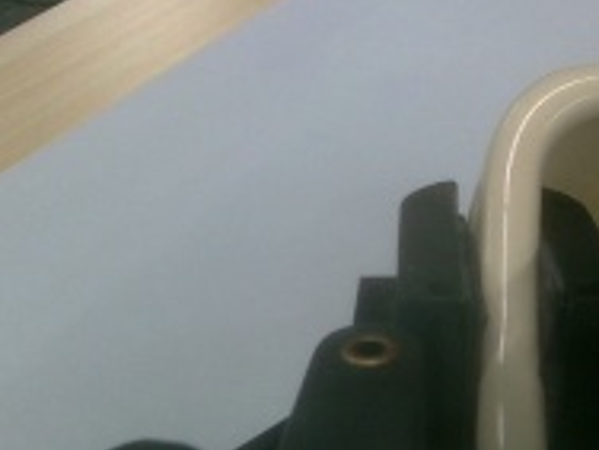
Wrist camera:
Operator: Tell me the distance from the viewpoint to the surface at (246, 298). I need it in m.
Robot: Around 0.274m.
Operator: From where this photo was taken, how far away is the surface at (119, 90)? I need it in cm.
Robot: 36.5cm, roughly.
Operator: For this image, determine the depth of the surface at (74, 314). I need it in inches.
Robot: 11.0in, roughly.
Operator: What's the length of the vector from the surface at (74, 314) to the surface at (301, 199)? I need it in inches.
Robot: Straight line: 3.8in.
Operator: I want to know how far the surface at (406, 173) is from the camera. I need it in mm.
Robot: Around 293mm.
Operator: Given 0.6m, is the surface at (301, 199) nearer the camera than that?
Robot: yes
